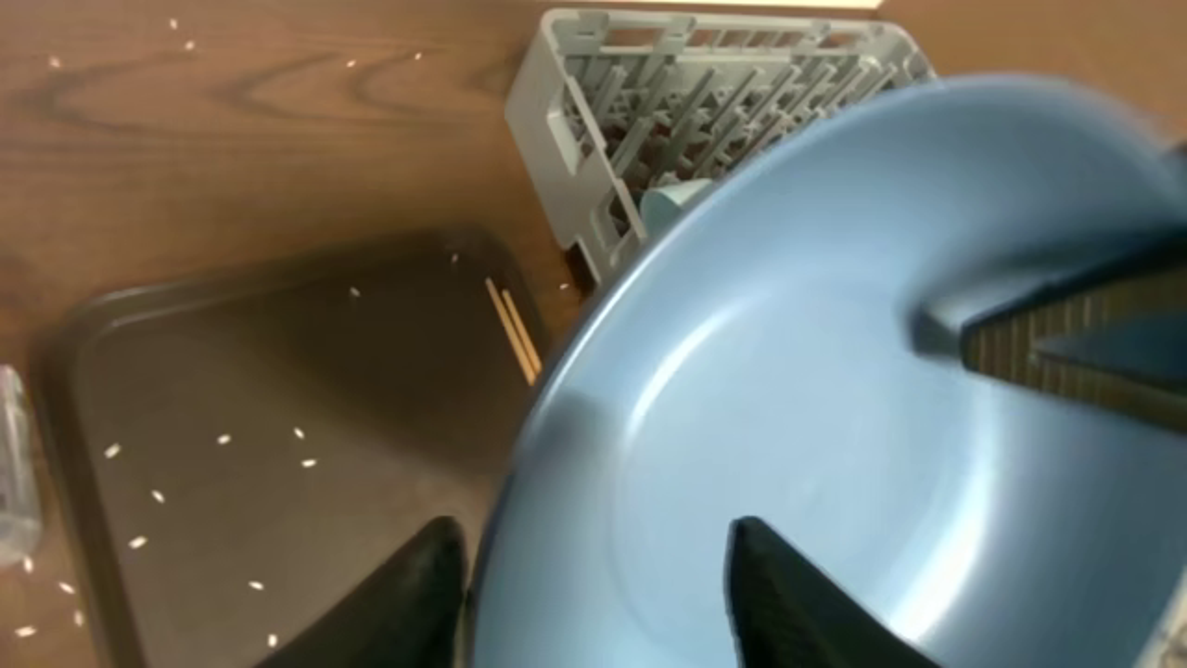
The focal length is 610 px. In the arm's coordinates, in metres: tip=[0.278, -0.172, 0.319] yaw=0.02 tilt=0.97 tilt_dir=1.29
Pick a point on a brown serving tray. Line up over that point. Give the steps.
Brown serving tray: at (253, 355)
Going straight down, the gripper lands at: (539, 563)
Gap right in the image ≈ -0.105 m
Gap up in the image ≈ 0.146 m
Image right, in the arm's axes = (cos(yaw), sin(yaw)) = (cos(0.02), sin(0.02)) = (1.000, 0.020)
Image up, in the arm's axes = (-sin(yaw), cos(yaw)) = (-0.020, 1.000)
Move = gap right × image right + gap up × image up = -0.105 × (1.000, 0.020) + 0.146 × (-0.020, 1.000) = (-0.108, 0.144) m
Target = tip + move = (0.278, -0.172) + (-0.108, 0.144) = (0.170, -0.028) m
Length of the move = √((-0.108)² + 0.144²) = 0.180 m
Lined up already (within 0.02 m)? 0.180 ≥ 0.02, so no
